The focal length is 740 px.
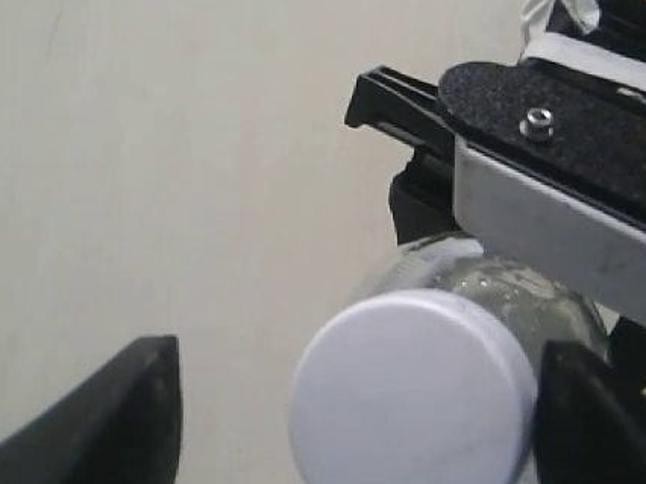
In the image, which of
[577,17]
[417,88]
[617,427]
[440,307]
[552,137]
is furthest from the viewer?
[417,88]

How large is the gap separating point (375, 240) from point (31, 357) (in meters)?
0.20

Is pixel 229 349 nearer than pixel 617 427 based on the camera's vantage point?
No

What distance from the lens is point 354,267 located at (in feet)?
1.24

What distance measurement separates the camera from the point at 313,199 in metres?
0.39

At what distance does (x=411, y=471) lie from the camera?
12.7 cm

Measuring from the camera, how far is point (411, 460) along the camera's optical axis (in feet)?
0.42

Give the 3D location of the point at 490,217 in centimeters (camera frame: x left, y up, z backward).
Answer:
(-3.9, 0.6, -17.0)

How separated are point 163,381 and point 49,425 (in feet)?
0.07

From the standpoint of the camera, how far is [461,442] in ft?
0.41

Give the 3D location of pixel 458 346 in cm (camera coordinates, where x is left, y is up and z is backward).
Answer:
(-2.3, -1.8, -12.6)

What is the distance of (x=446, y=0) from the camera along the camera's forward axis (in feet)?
1.27

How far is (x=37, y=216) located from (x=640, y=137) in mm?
363

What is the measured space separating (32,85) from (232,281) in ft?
0.61

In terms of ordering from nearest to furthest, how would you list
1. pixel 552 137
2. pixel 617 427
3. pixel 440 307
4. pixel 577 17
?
pixel 617 427 < pixel 440 307 < pixel 552 137 < pixel 577 17

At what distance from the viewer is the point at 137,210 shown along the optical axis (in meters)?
0.42

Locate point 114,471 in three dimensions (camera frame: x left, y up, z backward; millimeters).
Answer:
(25, -27, -94)

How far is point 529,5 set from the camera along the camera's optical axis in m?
0.19

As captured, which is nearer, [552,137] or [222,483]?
[552,137]

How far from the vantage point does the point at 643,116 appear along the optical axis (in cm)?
16.9

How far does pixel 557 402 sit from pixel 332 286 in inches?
10.66

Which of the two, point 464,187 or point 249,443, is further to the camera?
point 249,443

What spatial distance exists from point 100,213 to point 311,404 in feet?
1.05
